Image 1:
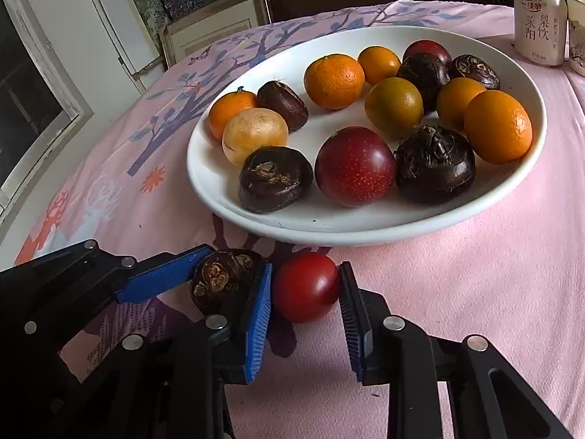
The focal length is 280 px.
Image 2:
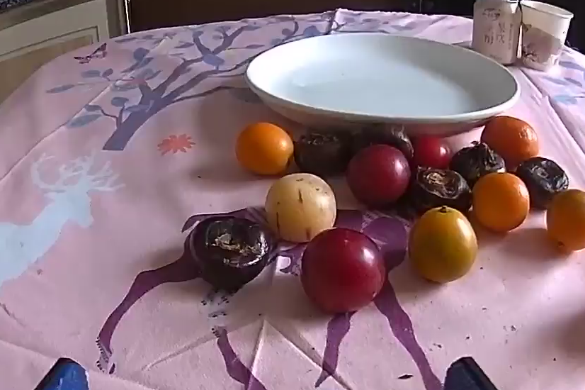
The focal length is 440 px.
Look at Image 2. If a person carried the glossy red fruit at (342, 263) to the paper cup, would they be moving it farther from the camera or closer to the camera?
farther
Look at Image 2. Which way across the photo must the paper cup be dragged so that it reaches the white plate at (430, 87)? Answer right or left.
left
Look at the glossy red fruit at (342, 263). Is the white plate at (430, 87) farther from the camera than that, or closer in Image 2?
farther
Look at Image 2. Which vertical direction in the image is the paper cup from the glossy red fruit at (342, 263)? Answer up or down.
up
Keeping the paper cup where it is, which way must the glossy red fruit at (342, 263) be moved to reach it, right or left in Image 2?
right
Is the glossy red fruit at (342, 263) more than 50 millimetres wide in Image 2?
no
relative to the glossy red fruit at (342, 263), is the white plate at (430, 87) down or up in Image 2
up
